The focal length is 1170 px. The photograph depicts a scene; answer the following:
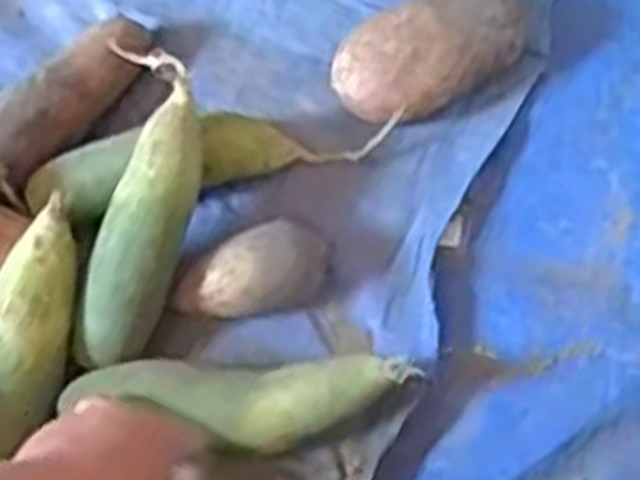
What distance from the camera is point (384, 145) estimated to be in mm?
854

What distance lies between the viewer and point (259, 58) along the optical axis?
2.981 ft

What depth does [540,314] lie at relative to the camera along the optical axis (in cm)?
79.3

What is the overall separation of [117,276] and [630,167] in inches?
14.49

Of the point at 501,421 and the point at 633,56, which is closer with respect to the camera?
the point at 501,421

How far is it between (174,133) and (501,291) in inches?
9.66

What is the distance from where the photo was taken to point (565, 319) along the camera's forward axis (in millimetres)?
790

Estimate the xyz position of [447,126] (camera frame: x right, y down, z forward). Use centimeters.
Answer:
(9.4, -8.4, 86.2)

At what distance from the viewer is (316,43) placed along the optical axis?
0.920 m

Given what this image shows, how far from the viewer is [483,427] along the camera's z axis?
76.6cm

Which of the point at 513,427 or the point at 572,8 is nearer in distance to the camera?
the point at 513,427

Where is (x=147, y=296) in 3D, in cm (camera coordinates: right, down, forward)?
(-11.4, 3.8, 78.1)

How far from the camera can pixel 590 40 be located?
34.99 inches

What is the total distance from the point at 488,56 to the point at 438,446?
278 mm

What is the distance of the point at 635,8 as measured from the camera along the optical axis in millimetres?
894

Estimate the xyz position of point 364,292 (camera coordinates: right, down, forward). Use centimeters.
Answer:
(3.1, 3.7, 81.2)

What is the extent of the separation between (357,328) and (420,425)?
0.266 feet

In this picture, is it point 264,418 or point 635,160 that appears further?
point 635,160

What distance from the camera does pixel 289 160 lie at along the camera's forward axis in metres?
0.845

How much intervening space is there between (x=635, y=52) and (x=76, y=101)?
416 millimetres

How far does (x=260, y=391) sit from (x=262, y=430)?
0.025 metres
